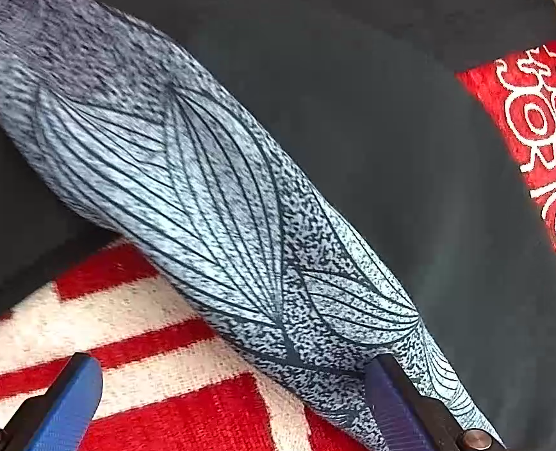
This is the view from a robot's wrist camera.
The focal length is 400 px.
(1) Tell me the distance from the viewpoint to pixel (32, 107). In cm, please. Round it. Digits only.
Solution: 11
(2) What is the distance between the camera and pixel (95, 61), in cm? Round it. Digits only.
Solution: 11
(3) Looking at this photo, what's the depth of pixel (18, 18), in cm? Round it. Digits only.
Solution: 10
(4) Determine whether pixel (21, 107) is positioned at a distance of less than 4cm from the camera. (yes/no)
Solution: No.
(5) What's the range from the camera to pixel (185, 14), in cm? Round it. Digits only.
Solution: 13
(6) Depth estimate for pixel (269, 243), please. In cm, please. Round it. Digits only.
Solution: 12
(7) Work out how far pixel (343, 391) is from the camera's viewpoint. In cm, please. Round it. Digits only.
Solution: 13
